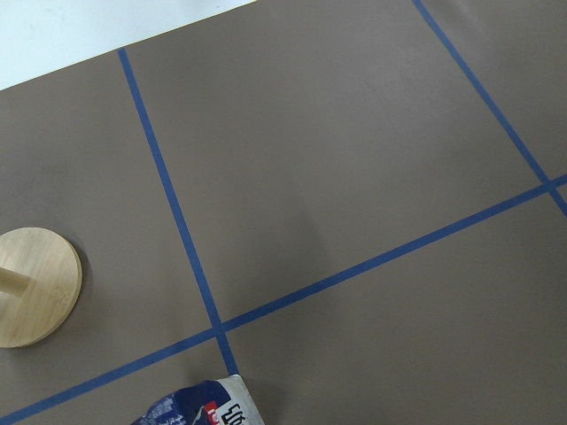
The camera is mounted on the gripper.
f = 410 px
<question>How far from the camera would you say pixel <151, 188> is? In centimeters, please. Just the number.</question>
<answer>47.9</answer>
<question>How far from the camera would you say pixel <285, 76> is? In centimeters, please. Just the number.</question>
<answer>52.5</answer>
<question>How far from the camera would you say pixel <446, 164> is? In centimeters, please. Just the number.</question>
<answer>47.5</answer>
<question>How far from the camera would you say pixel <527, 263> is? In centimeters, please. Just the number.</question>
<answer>43.3</answer>
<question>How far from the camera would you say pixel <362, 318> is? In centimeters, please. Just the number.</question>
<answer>42.1</answer>
